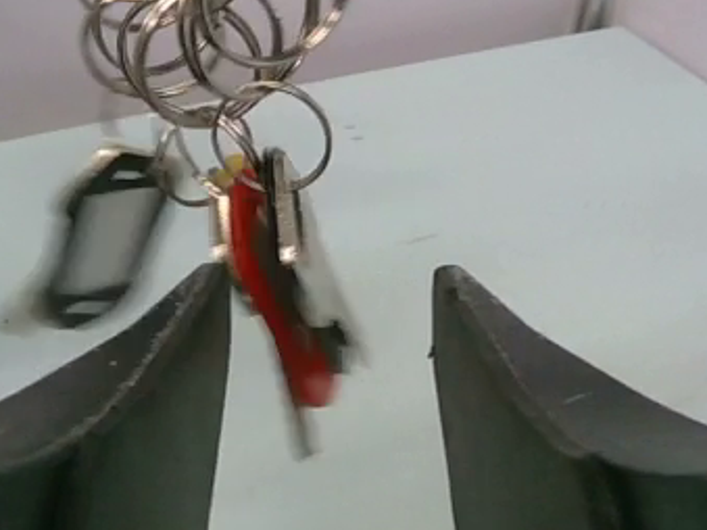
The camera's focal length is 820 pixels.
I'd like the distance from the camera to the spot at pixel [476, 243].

Around 62.5 centimetres

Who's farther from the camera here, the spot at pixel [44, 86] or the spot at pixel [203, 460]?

The spot at pixel [44, 86]

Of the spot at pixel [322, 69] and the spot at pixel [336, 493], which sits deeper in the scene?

The spot at pixel [322, 69]

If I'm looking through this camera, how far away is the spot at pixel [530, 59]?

Around 85.4 centimetres

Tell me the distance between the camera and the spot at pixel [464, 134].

Around 73.9 centimetres

